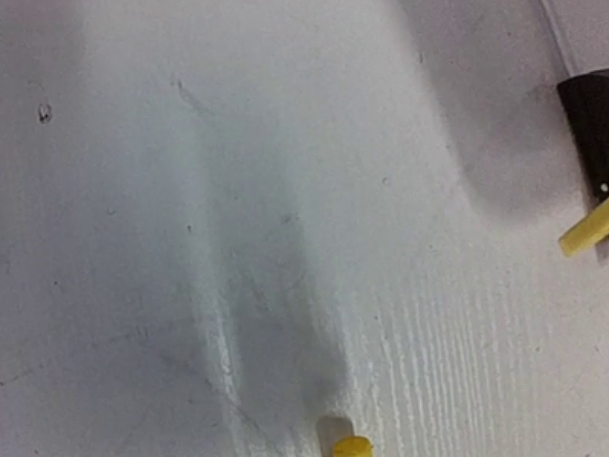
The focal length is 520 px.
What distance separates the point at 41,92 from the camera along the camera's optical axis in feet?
0.396

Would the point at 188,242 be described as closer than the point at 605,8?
Yes

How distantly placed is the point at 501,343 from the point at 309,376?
6.6 centimetres

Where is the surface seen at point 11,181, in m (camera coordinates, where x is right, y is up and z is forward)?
(-0.075, 0.013, 0.118)

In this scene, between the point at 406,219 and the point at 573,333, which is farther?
the point at 573,333

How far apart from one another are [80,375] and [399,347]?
90 millimetres

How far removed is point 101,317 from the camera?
0.125 metres

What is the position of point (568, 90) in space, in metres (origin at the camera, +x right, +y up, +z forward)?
(0.094, 0.049, 0.166)

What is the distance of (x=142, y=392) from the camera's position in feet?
0.417

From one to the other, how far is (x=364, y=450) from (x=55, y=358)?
0.087 meters

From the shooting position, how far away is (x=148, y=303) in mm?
128

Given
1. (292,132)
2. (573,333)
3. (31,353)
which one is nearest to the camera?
(31,353)

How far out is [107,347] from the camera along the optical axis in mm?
125

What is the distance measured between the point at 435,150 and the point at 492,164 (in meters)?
0.022

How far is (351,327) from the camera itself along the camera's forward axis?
144 millimetres

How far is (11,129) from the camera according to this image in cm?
11.8

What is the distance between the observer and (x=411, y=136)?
0.151 m

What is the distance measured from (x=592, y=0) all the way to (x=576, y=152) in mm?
68

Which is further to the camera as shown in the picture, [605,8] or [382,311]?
[605,8]

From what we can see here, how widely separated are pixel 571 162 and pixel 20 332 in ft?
0.604

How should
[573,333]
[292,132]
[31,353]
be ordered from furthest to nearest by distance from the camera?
1. [573,333]
2. [292,132]
3. [31,353]

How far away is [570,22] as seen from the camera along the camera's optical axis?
0.568ft

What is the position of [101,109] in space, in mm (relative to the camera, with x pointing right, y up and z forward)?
(-52, 31, 125)
